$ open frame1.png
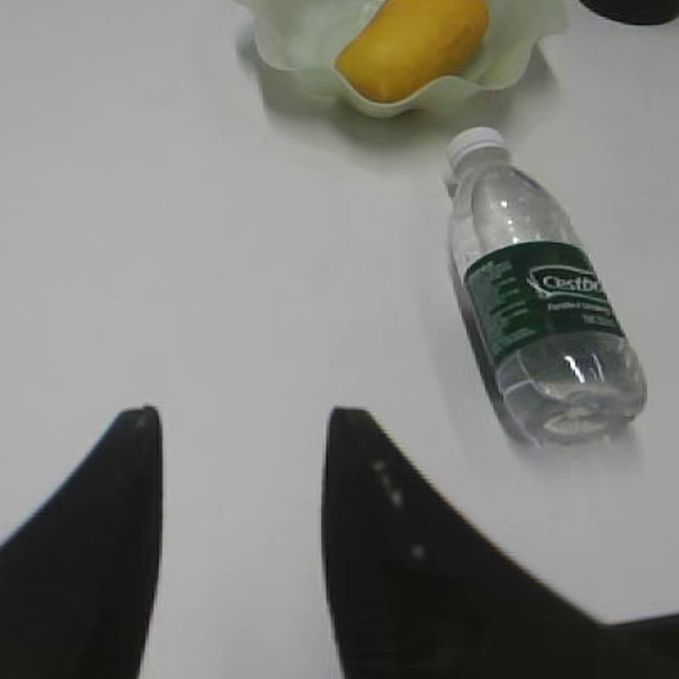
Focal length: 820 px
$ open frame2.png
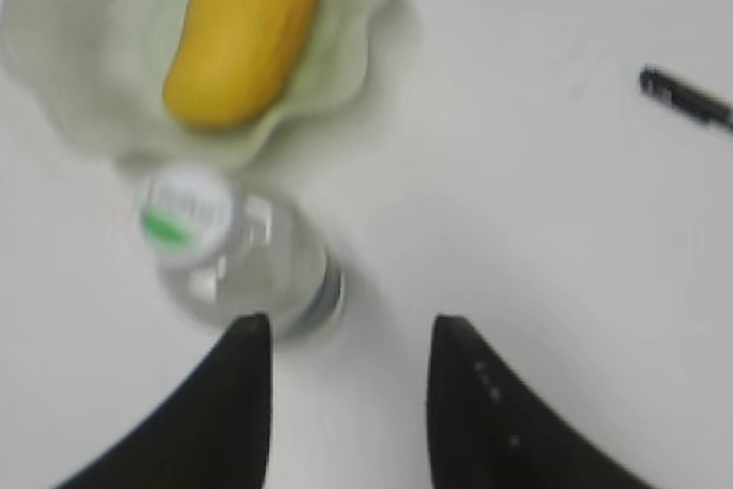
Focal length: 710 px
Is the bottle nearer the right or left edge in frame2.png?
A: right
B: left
B
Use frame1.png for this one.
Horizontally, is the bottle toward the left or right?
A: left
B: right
B
